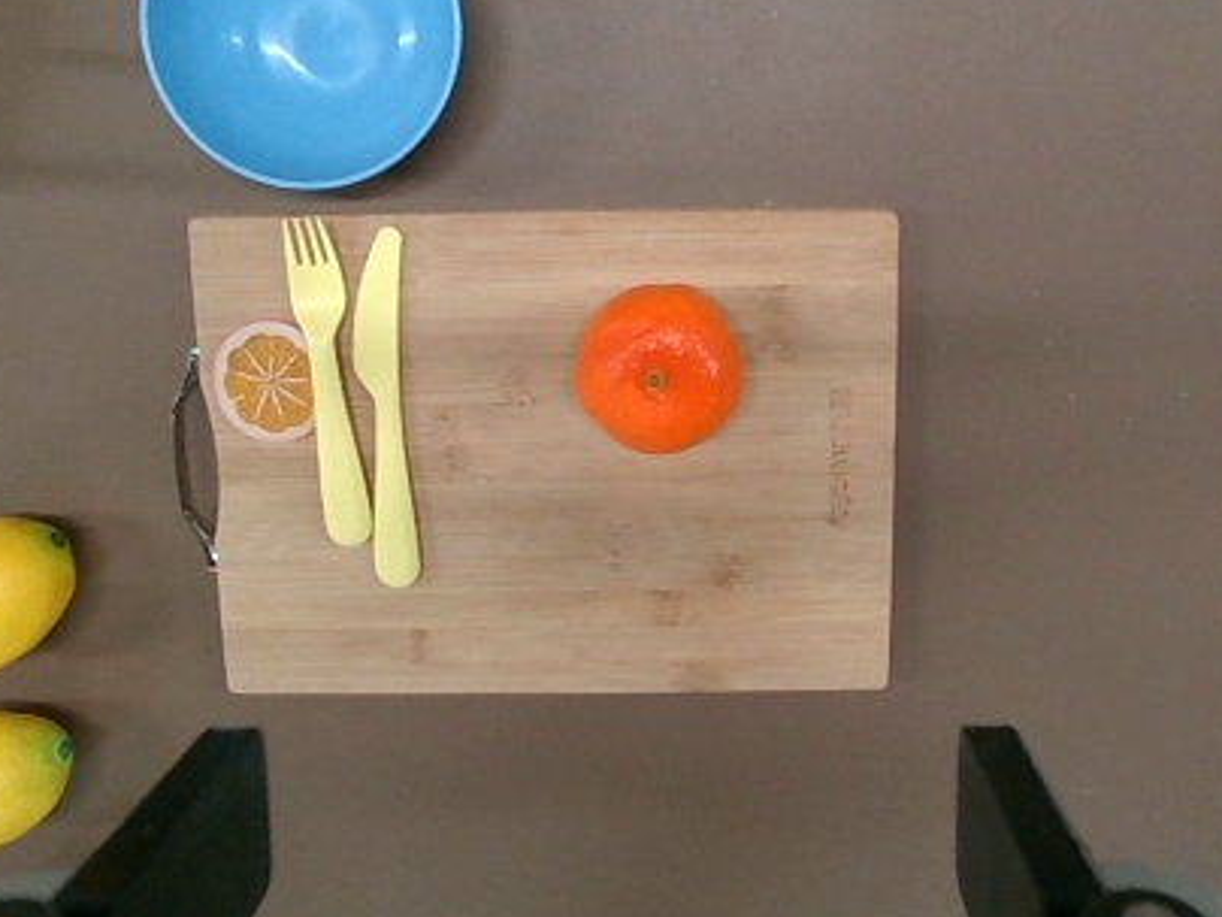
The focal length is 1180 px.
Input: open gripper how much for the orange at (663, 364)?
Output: 7.1 centimetres
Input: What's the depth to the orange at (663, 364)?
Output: 48.9 centimetres
